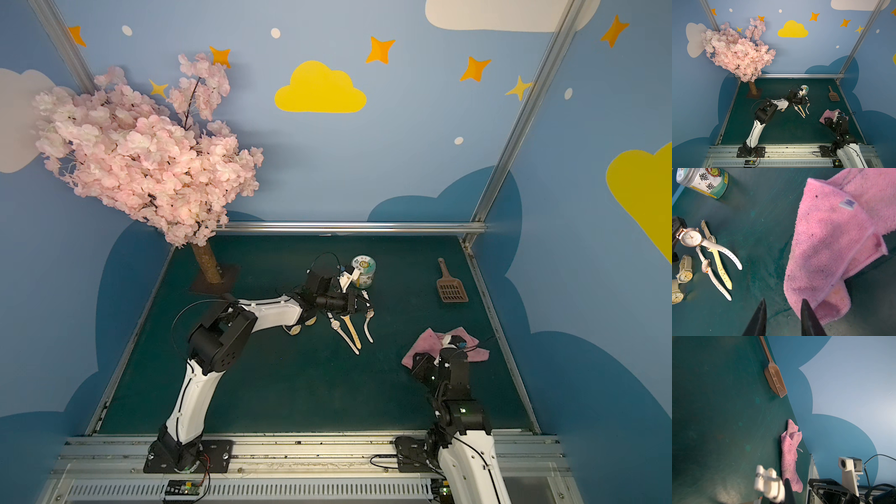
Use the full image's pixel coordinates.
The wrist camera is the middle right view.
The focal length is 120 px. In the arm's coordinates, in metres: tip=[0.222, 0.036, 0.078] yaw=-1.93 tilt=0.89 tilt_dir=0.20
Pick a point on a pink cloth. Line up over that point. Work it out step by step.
Pink cloth: pixel (833, 250)
Where the gripper would land: (801, 300)
Gap right in the picture ≈ 0.032 m
Gap up in the picture ≈ 0.048 m
Picture right, in the arm's axes = (cos(yaw), sin(yaw)) = (cos(-1.93), sin(-1.93)) = (-0.352, -0.936)
Picture up, in the arm's axes = (-sin(yaw), cos(yaw)) = (0.936, -0.352)
Move = gap right * picture right + gap up * picture up = 0.032 * (-0.352, -0.936) + 0.048 * (0.936, -0.352) = (0.034, -0.047) m
Target = tip + move = (0.222, 0.036) + (0.034, -0.047) = (0.256, -0.011) m
Length of the move = sqrt(0.034^2 + (-0.047)^2) = 0.058 m
Lined up before the move (within 0.02 m)? 0.058 >= 0.02, so no
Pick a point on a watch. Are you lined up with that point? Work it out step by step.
Watch: pixel (695, 240)
Where the gripper would land: (801, 300)
Gap right in the picture ≈ -0.160 m
Gap up in the picture ≈ 0.071 m
Picture right, in the arm's axes = (cos(yaw), sin(yaw)) = (cos(-1.93), sin(-1.93)) = (-0.352, -0.936)
Picture up, in the arm's axes = (-sin(yaw), cos(yaw)) = (0.936, -0.352)
Move = gap right * picture right + gap up * picture up = -0.160 * (-0.352, -0.936) + 0.071 * (0.936, -0.352) = (0.123, 0.125) m
Target = tip + move = (0.222, 0.036) + (0.123, 0.125) = (0.345, 0.161) m
Length of the move = sqrt(0.123^2 + 0.125^2) = 0.175 m
Lined up (within 0.02 m)? 0.175 >= 0.02, so no
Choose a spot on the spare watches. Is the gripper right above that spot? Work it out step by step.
Spare watches: pixel (684, 275)
Where the gripper would land: (801, 300)
Gap right in the picture ≈ -0.344 m
Gap up in the picture ≈ 0.016 m
Picture right, in the arm's axes = (cos(yaw), sin(yaw)) = (cos(-1.93), sin(-1.93)) = (-0.352, -0.936)
Picture up, in the arm's axes = (-sin(yaw), cos(yaw)) = (0.936, -0.352)
Move = gap right * picture right + gap up * picture up = -0.344 * (-0.352, -0.936) + 0.016 * (0.936, -0.352) = (0.136, 0.316) m
Target = tip + move = (0.222, 0.036) + (0.136, 0.316) = (0.358, 0.352) m
Length of the move = sqrt(0.136^2 + 0.316^2) = 0.344 m
Lined up (within 0.02 m)? 0.344 >= 0.02, so no
